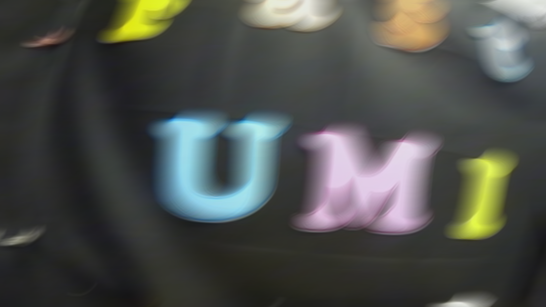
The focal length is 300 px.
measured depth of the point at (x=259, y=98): 0.846m
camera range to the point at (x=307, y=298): 0.778m
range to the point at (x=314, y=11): 0.874m
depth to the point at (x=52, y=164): 0.808m
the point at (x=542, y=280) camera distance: 0.677m
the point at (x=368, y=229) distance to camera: 0.789m
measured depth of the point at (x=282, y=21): 0.874m
